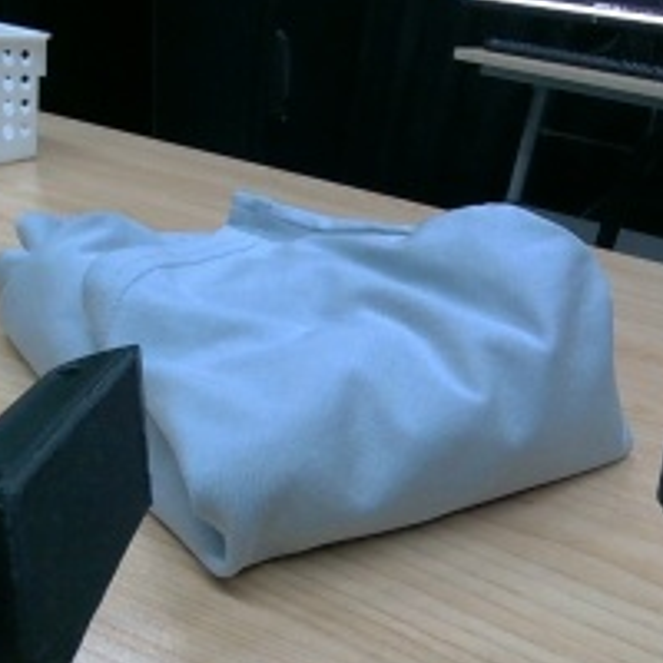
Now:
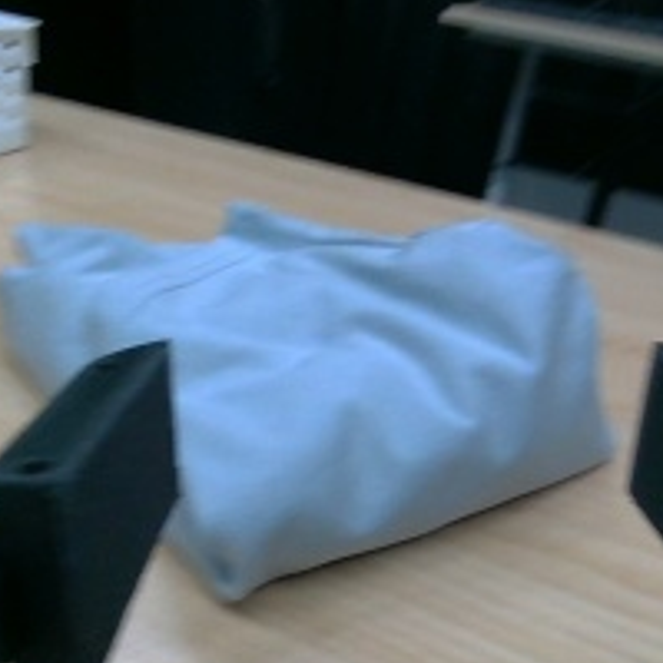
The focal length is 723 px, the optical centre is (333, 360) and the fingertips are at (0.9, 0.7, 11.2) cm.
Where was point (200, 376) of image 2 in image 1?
[199, 346]
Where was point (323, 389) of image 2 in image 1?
[325, 360]
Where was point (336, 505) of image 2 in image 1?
[338, 476]
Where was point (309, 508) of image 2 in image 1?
[310, 477]
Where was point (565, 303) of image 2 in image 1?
[579, 284]
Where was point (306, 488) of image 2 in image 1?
[307, 456]
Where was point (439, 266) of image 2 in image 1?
[449, 246]
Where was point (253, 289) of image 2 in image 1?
[257, 271]
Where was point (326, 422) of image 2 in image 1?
[329, 391]
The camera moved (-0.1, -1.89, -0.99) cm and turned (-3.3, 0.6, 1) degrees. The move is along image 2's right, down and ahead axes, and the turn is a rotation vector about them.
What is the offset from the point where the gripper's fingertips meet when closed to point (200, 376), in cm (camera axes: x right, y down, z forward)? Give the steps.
In image 1: (199, 346)
Lens distortion: small
With the camera's turn undone = (199, 346) rotated by (3.3, -0.6, -1) degrees = (190, 307)
Parallax in y = 307 − 376 = -69 px
Pixels from centre = 307 − 360 = -53 px
Depth = (focal length × move down − pixels from centre × move ahead) / parallax = (723 × (-1.89) − (-53) × (-0.99)) / (-69) = (-1366.47 − 52.47) / (-69) = -1418.94 / (-69) = 20.6 cm
Right of the camera = (x − centre x) × depth / focal length = (200 − 333) × 20.6 / 723 = -3.8 cm
Down from the camera = (y − centre y) × depth / focal length = (376 − 360) × 20.6 / 723 = 0.5 cm
Offset = (right, down, depth) − fingertips = (-3.8, 0.5, 20.6) − (0.9, 0.7, 11.2) = (-4.7, -0.2, 9.4) cm
Would the fingertips close on that exact spot? no
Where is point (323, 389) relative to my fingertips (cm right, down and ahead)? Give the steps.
In image 1: (325, 360)
Lens distortion: small
With the camera's turn undone = (325, 360) rotated by (3.3, -0.6, -1) degrees = (317, 319)
Parallax in y = 319 − 389 = -70 px
Pixels from centre = 319 − 360 = -41 px
Depth = (focal length × move down − pixels from centre × move ahead) / parallax = (723 × (-1.89) − (-41) × (-0.99)) / (-70) = (-1366.47 − 40.59) / (-70) = -1407.06 / (-70) = 20.1 cm
Right of the camera = (x − centre x) × depth / focal length = (323 − 333) × 20.1 / 723 = -0.3 cm
Down from the camera = (y − centre y) × depth / focal length = (389 − 360) × 20.1 / 723 = 0.8 cm
Offset = (right, down, depth) − fingertips = (-0.3, 0.8, 20.1) − (0.9, 0.7, 11.2) = (-1.2, 0.1, 8.9) cm
Would the fingertips close on that exact spot? no
